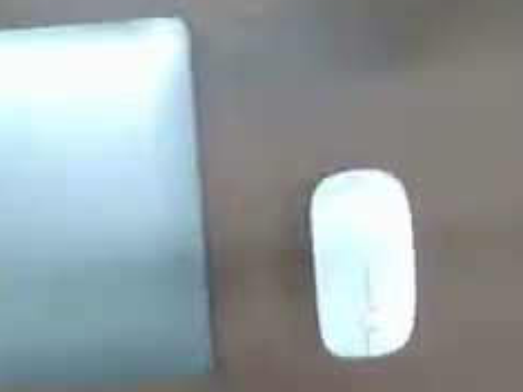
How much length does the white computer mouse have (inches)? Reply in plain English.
Judging from the image, the white computer mouse is about 4.5 inches long.
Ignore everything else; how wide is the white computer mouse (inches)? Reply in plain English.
A grasp on the white computer mouse requires a jaw opening of about 2.3 inches.
